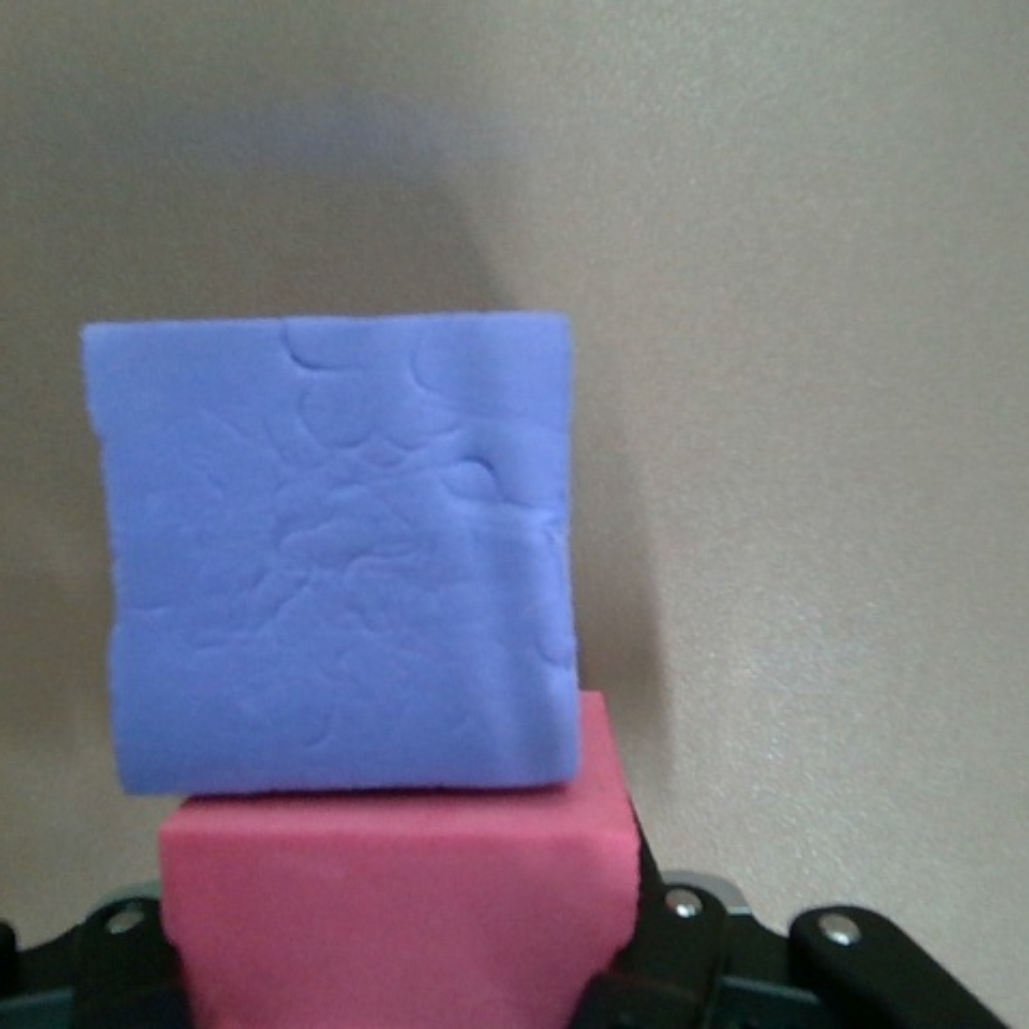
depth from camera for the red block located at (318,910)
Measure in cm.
10.3 centimetres
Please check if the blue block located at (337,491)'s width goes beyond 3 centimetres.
yes
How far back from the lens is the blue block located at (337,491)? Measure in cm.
10.1 centimetres
